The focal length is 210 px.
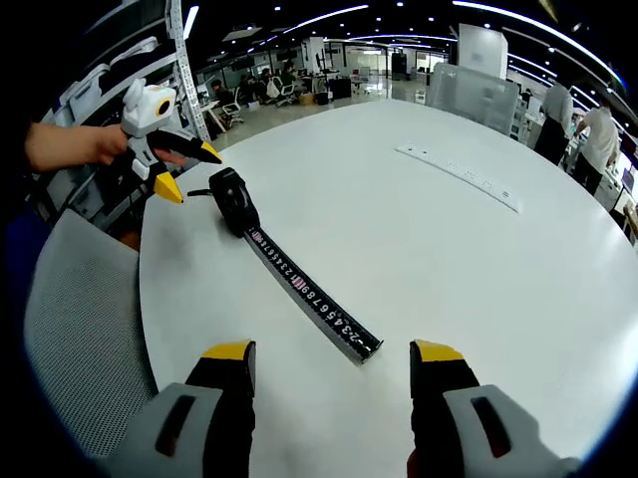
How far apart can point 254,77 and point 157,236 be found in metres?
6.43

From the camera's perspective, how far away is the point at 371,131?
0.51m

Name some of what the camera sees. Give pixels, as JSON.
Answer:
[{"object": "mesh chair", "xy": [81, 330]}]

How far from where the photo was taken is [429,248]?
0.781ft

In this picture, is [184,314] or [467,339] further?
[184,314]

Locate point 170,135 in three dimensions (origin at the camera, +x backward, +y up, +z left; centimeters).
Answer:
(-22.9, 16.8, 24.1)

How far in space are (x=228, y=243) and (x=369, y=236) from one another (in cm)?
19.5

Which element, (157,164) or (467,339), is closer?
(467,339)

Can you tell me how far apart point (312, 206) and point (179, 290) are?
0.753ft

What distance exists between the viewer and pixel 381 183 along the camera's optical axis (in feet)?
1.10

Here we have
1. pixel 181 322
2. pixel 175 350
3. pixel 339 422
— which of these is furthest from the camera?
pixel 181 322

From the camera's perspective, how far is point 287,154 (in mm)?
455

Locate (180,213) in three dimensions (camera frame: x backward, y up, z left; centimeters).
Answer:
(-36.2, 6.4, 30.4)

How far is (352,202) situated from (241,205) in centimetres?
15.9

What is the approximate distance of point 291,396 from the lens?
14.9 cm

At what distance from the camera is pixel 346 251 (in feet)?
0.82

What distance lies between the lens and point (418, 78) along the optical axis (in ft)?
13.78

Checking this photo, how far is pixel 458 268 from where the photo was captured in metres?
0.21
